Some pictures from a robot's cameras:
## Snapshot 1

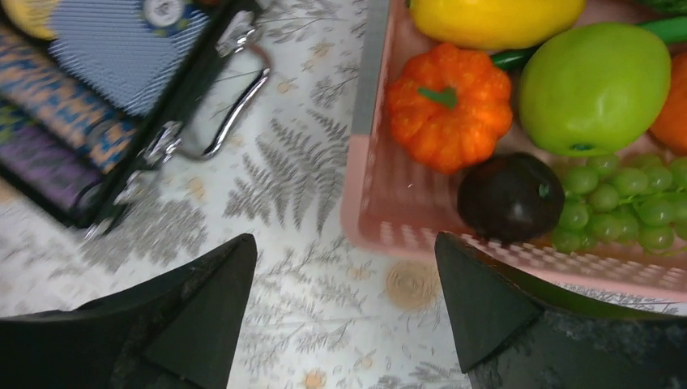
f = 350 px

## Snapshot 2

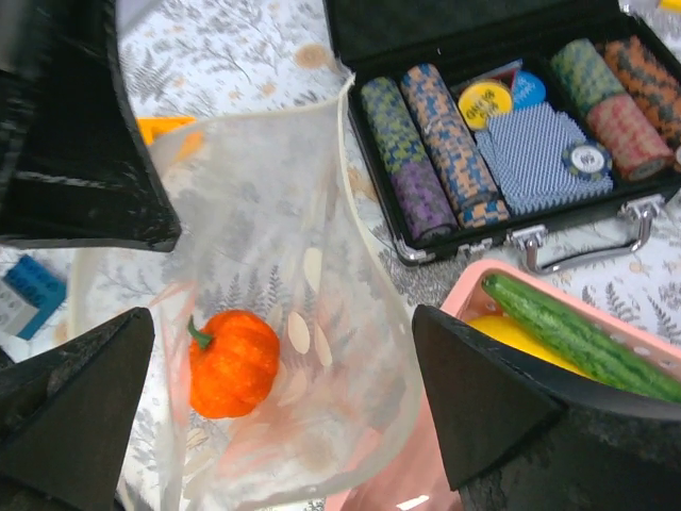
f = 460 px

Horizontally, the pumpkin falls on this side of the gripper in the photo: left
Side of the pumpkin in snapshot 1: right.
